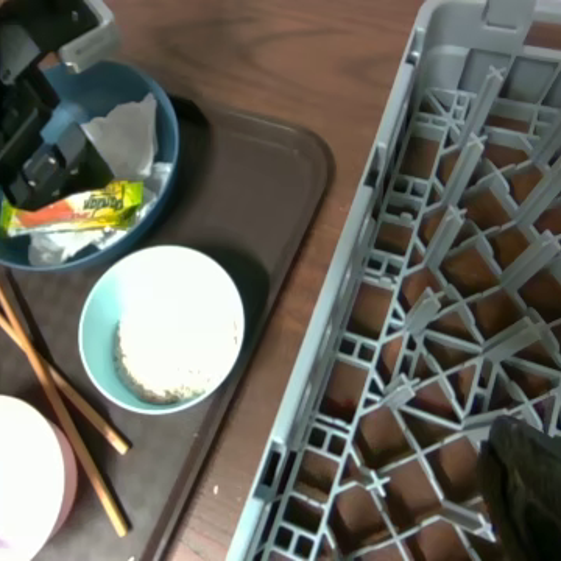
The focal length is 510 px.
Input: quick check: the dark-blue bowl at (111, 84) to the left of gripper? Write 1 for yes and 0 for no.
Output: 1
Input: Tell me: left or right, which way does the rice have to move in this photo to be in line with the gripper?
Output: right
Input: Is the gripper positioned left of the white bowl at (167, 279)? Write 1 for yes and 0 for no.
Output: 0
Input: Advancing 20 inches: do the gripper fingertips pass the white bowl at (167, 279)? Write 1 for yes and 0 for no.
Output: 1
